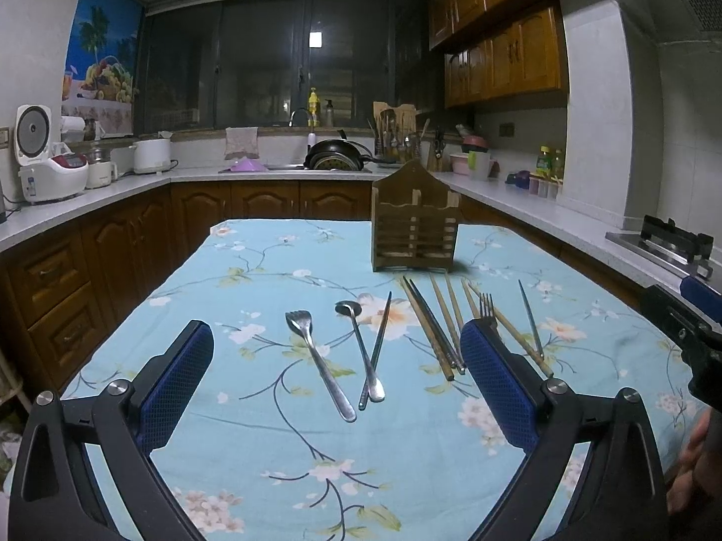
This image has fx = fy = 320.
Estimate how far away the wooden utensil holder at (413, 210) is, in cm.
52.4
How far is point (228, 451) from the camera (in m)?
0.186
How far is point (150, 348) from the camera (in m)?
0.290
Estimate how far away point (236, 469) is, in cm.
17.2
